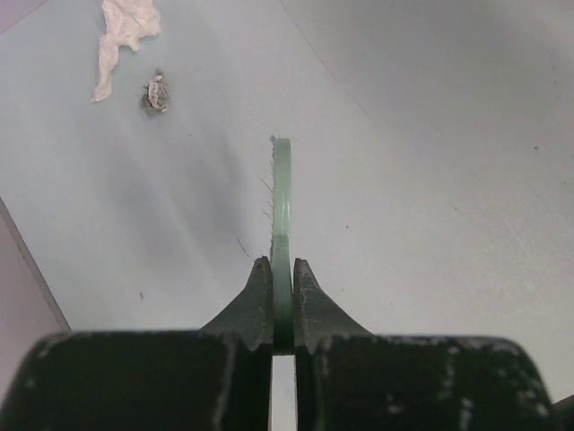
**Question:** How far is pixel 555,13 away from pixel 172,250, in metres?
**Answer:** Approximately 0.493 metres

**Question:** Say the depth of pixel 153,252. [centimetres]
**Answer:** Approximately 42.1 centimetres

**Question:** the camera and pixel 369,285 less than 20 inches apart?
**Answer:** Yes

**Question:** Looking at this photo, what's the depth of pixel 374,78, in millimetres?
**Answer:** Approximately 388 millimetres

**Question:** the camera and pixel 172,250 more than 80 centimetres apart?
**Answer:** No

